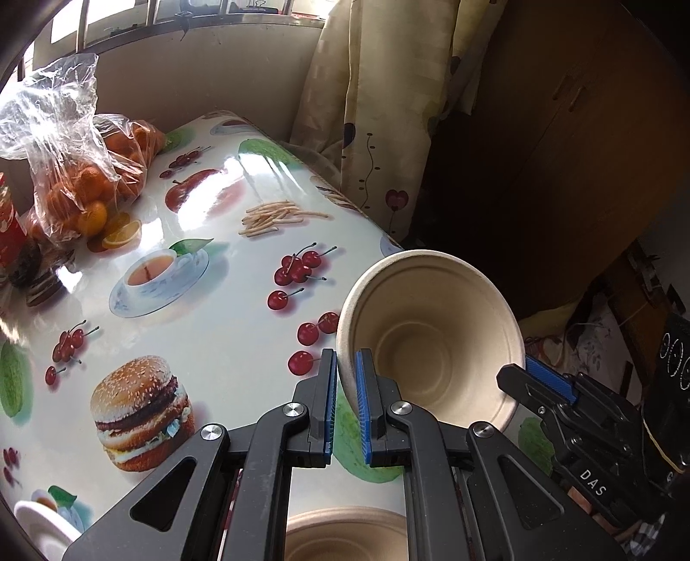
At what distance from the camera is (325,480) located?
0.504 feet

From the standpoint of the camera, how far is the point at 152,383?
15.5cm

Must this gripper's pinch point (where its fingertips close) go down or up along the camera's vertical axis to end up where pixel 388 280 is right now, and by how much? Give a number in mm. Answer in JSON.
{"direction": "up", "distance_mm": 40}

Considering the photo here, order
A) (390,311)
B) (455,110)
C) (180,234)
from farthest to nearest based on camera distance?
(455,110)
(180,234)
(390,311)

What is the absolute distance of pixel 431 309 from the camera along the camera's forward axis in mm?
182

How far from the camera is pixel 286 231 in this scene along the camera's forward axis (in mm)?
260

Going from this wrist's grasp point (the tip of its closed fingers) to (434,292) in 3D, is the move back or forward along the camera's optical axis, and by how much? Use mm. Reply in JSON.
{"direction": "forward", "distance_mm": 45}

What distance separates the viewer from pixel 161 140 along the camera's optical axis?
0.928 ft

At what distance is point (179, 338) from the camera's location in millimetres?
181

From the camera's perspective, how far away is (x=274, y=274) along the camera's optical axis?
9.20 inches

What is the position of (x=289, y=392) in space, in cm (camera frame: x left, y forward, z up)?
(4.0, 18.4, -7.6)

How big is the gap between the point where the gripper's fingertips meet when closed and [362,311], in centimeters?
3.2

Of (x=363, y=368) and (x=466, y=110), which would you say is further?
(x=466, y=110)

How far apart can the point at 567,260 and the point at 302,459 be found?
2.840 feet

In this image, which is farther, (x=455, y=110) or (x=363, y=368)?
(x=455, y=110)

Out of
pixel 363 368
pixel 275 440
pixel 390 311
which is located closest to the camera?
pixel 275 440

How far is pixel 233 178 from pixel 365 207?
245 millimetres

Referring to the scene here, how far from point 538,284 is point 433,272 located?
2.520 ft

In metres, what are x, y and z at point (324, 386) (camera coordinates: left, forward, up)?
(0.007, 0.094, -0.036)

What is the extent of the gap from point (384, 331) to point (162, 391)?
6.76 inches

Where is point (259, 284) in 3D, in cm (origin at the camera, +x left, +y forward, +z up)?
(7.4, 22.6, 0.5)

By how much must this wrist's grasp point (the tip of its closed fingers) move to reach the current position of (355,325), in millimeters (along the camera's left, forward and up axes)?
(-6, 9, 16)

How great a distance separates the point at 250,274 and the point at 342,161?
27.5 centimetres

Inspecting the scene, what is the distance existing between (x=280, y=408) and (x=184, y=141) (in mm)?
431

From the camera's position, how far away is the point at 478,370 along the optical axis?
16.7 centimetres

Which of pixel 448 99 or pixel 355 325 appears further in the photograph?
pixel 448 99

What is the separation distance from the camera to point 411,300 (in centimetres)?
17.6
